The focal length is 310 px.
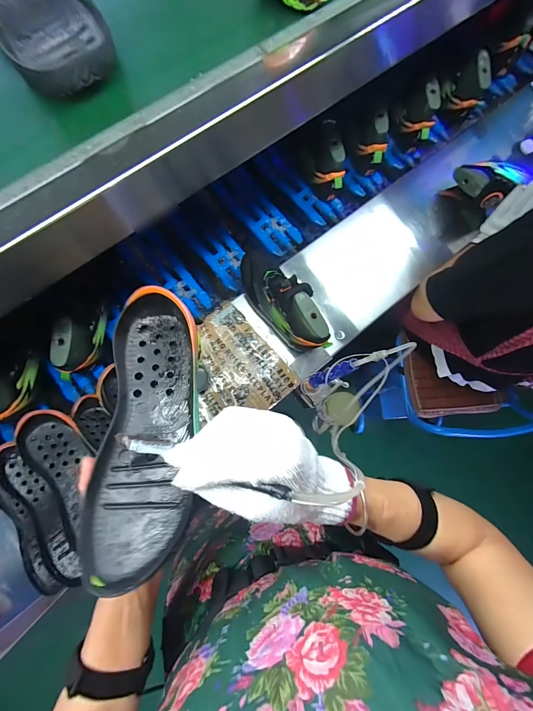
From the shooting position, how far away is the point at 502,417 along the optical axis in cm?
102.2

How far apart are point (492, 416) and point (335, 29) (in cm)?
113.8

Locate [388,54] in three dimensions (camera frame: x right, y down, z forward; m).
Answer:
(0.289, -0.714, 0.737)

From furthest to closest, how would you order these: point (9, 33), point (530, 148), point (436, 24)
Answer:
point (530, 148) > point (436, 24) > point (9, 33)

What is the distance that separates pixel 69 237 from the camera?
622mm

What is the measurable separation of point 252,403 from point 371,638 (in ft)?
1.547

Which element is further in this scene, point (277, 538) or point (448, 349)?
point (448, 349)

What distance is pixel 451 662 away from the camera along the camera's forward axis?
176 mm

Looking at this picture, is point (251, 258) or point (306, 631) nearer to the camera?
point (306, 631)

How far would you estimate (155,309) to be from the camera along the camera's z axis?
1.119 feet

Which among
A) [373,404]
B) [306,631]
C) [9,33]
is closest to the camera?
[306,631]

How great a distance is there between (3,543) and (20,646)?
2027 mm

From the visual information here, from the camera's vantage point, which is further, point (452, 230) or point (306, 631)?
point (452, 230)

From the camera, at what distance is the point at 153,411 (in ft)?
1.017

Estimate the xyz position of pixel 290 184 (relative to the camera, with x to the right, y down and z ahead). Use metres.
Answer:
(0.062, -0.446, 0.805)

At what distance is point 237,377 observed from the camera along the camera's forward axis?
655 mm

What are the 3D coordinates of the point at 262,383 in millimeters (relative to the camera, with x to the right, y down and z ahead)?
(-10, 59, 656)

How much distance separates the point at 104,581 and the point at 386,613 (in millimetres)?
219

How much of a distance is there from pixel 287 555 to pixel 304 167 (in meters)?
0.833

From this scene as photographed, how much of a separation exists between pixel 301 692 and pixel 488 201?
896mm

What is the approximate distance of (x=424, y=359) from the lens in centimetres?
97.1

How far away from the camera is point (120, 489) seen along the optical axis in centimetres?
28.8

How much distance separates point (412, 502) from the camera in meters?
0.313
